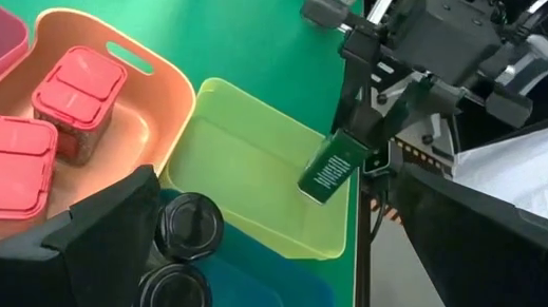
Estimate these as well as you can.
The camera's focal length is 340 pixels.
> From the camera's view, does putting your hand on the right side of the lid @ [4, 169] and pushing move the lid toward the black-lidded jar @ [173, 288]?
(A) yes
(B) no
B
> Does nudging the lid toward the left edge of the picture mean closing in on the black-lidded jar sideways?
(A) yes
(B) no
B
